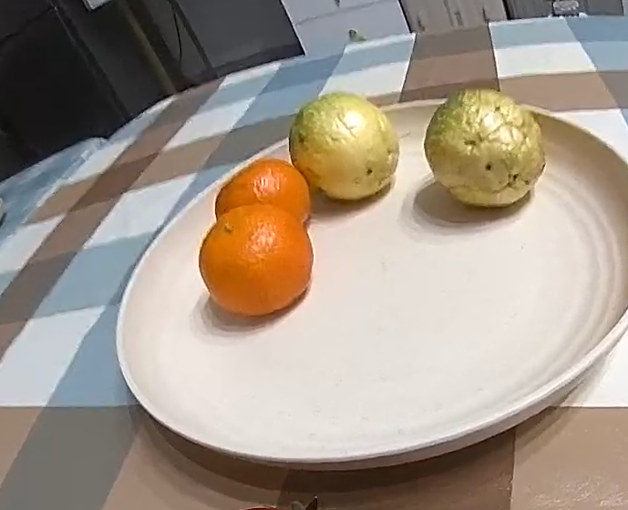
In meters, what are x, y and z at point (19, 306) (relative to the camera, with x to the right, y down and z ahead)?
(-0.186, 0.025, 0.321)

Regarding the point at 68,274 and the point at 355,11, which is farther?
the point at 355,11

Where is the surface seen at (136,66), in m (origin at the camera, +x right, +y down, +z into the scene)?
(-0.666, -0.787, 2.071)

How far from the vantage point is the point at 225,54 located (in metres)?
2.294

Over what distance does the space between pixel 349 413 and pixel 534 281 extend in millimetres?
78

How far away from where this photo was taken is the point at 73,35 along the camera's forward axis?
1833 mm

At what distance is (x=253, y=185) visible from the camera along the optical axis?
0.757 ft

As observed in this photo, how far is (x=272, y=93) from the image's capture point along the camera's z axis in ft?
1.501

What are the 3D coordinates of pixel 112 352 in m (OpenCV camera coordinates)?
(-0.090, 0.042, 0.237)

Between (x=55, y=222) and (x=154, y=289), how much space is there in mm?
241

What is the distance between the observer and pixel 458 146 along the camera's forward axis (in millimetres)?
197

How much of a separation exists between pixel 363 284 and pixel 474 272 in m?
0.041

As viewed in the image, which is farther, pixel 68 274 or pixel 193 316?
pixel 68 274

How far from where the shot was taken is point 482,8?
4.981 ft

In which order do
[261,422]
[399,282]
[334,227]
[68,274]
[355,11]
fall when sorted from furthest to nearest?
[355,11] → [68,274] → [334,227] → [399,282] → [261,422]

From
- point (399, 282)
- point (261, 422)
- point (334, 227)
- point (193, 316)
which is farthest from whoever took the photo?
point (334, 227)

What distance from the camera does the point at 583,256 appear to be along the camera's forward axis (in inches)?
7.08

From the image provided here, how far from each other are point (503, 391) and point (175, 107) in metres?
0.476

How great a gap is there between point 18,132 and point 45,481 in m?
2.459

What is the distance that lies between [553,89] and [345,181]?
0.541 ft

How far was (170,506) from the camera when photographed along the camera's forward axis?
6.20 inches

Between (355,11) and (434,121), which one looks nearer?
(434,121)

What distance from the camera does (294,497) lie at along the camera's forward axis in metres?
0.147
